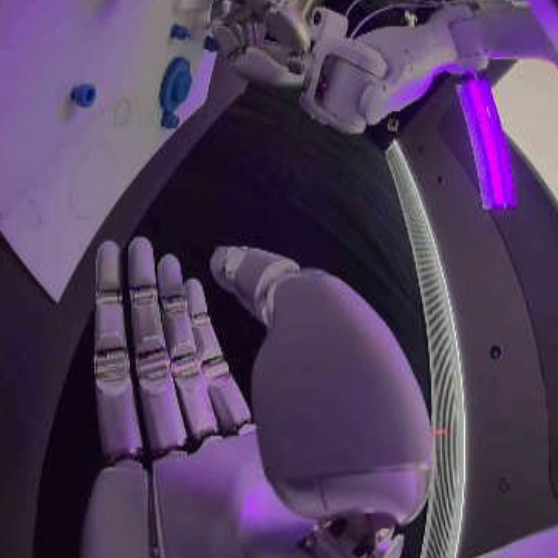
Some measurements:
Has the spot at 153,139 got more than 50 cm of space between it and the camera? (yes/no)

no

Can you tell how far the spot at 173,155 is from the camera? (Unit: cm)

about 36 cm

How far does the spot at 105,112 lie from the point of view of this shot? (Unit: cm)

about 13 cm

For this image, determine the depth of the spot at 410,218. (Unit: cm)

about 220 cm

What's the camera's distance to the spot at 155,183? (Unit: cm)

about 33 cm

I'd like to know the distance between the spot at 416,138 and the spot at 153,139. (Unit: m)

about 3.31 m

